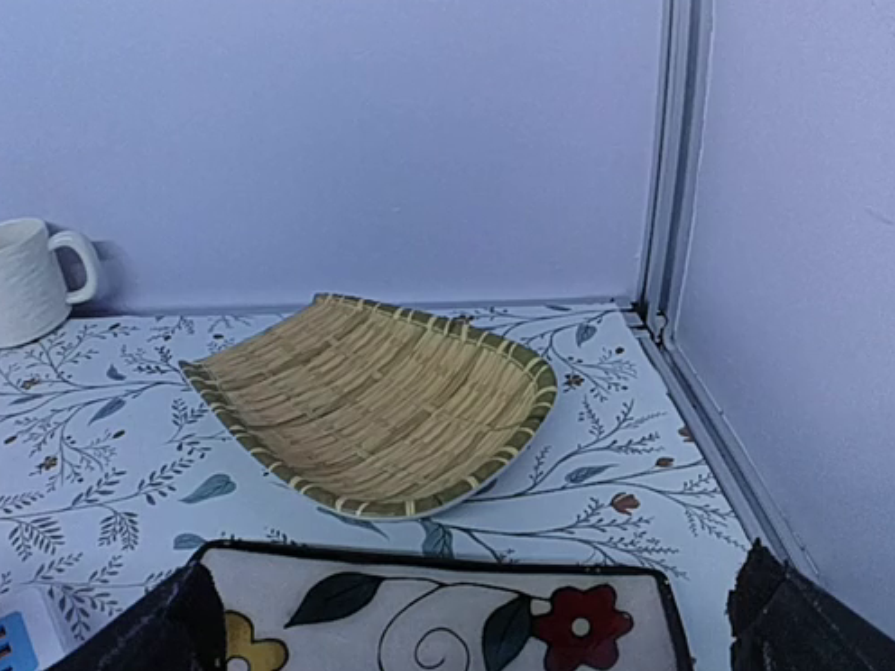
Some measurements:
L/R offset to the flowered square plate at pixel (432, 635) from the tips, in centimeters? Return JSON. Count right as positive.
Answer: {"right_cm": -1.6}
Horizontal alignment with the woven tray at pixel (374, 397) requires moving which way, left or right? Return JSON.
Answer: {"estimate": "left"}
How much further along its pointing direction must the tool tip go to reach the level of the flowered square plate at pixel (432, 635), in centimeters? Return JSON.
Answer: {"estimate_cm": 7.7}
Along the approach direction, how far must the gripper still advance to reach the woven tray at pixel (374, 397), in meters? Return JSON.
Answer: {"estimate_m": 0.243}
